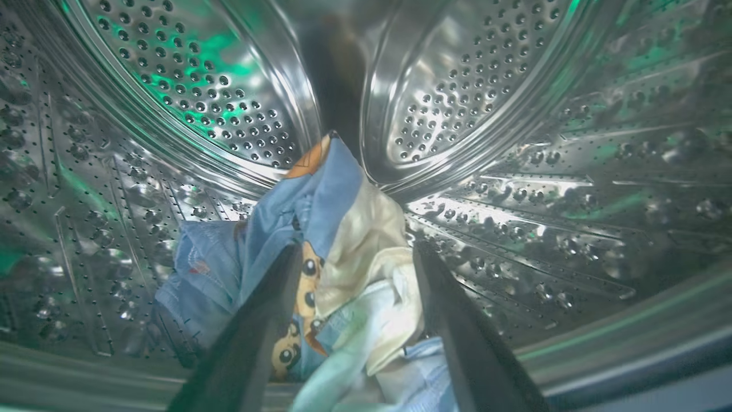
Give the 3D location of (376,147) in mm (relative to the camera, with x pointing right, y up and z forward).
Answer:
(9, 83, 312)

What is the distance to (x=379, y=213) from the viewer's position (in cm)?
20.2

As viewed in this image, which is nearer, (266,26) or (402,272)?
(402,272)

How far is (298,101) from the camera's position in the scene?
282 mm

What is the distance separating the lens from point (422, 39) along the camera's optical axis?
251mm

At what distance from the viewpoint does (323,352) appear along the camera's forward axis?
0.145 meters

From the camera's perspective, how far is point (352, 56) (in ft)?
0.841

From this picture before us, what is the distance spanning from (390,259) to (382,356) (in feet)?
0.185

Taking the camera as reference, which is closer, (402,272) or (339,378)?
(339,378)

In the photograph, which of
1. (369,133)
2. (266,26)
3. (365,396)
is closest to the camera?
(365,396)

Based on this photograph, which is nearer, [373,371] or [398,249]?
[373,371]

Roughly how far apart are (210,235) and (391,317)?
0.155 m

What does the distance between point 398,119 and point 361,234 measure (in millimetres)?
171

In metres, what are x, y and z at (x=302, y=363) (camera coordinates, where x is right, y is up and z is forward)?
(-0.034, -0.075, 0.146)

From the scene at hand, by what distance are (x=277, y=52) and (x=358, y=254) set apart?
20.8cm

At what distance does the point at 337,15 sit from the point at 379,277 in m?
0.225

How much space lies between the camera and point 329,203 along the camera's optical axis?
0.176 meters

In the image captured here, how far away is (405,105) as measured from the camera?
0.961ft

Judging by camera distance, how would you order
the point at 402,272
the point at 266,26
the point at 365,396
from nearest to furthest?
the point at 365,396, the point at 402,272, the point at 266,26

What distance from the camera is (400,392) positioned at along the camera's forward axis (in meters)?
0.136

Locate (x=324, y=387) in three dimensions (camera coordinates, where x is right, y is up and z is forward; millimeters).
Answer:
(-21, -80, 132)

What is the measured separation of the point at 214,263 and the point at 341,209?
0.106 meters

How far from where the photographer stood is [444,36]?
9.86 inches
